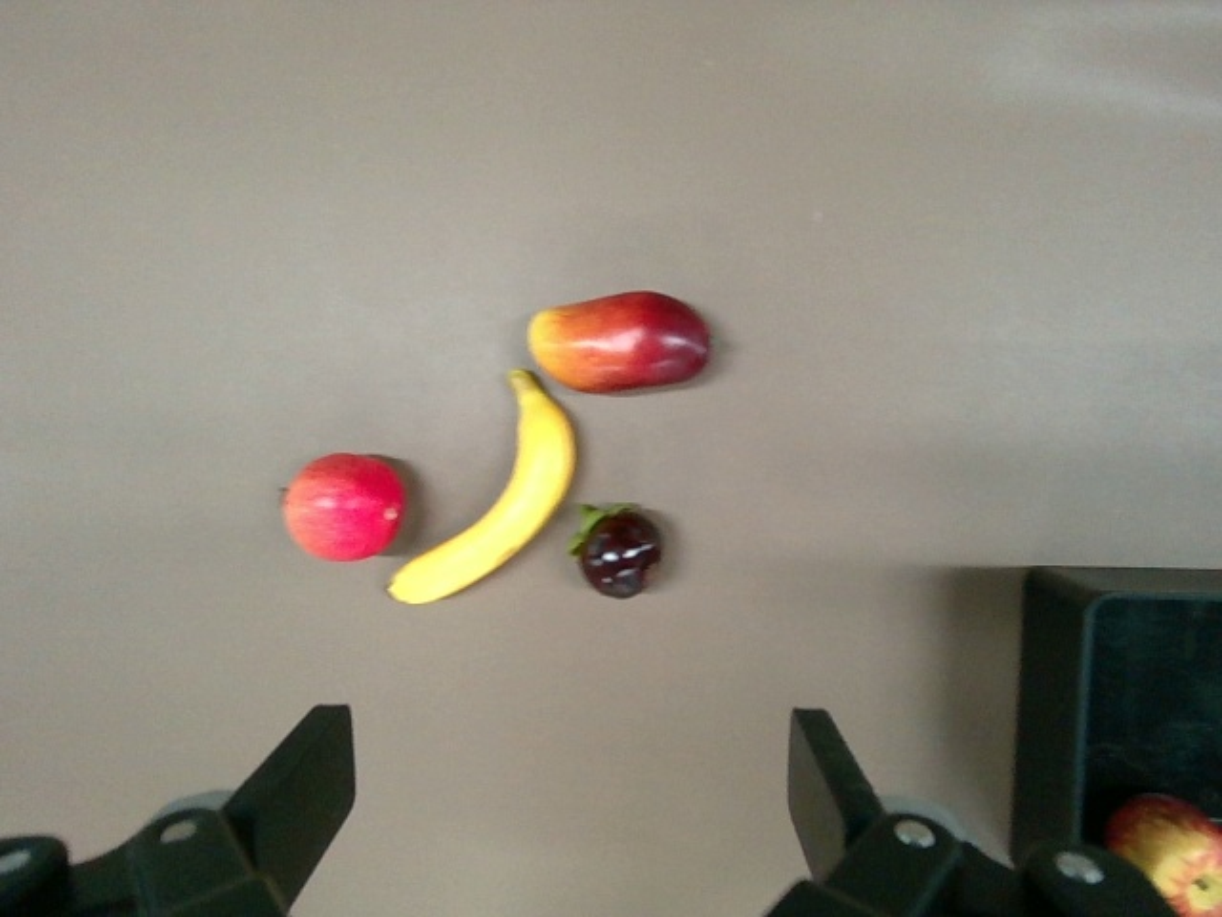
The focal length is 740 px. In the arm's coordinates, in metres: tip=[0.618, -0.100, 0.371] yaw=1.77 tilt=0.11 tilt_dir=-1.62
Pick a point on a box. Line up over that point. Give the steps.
Box: at (1070, 669)
Going straight down, the gripper lands at: (659, 526)
Error right in the image ~ 0.247 m
Error up in the image ~ -0.079 m
Image right, in the arm's axes = (cos(yaw), sin(yaw)) = (cos(1.77), sin(1.77)) = (-0.198, 0.980)
Image up, in the arm's axes = (-sin(yaw), cos(yaw)) = (-0.980, -0.198)
Move = error right * image right + error up * image up = 0.247 * (-0.198, 0.980) + (-0.079) * (-0.980, -0.198) = (0.029, 0.258) m
Target = tip + move = (0.618, -0.100) + (0.029, 0.258) = (0.647, 0.158) m
Length of the move = sqrt(0.029**2 + 0.258**2) = 0.260 m
Lined up before the move (within 0.02 m)? 0.260 >= 0.02, so no
